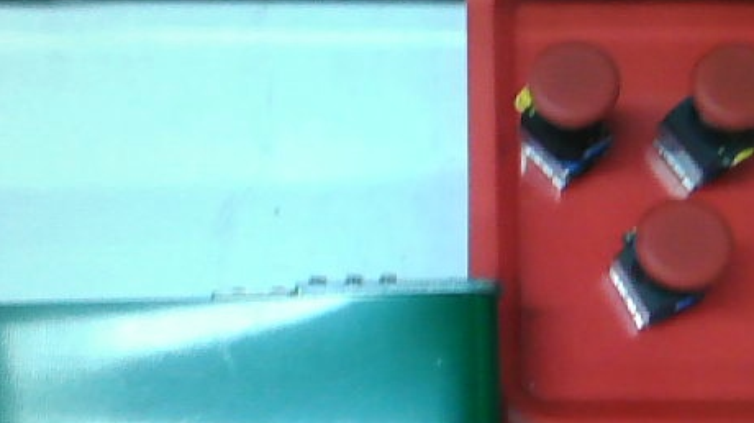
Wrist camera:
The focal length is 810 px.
Which side, left or right, should the arm veer to deliberately nudge the red button at (572, 82)?
1. right 2. left
-> 1.
If the red button at (572, 82) were pushed directly toward the centre of the photo, which way would it move in the image, right or left?
1. right 2. left
-> 2.
